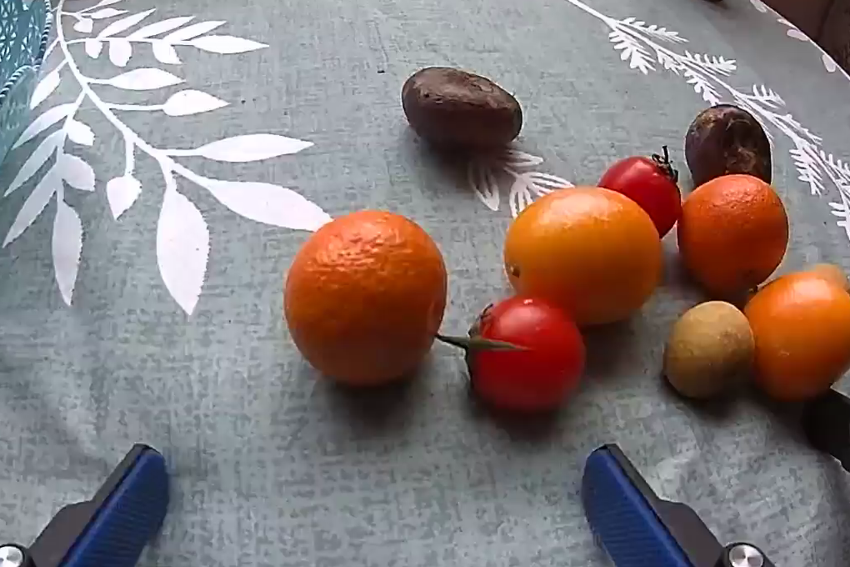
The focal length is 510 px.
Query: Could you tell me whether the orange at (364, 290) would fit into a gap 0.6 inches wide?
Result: No
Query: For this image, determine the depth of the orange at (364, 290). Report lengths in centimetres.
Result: Roughly 10.3 centimetres
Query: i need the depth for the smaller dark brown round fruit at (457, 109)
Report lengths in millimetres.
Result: Roughly 156 millimetres
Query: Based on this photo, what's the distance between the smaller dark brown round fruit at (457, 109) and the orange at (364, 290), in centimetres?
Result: Roughly 8.6 centimetres
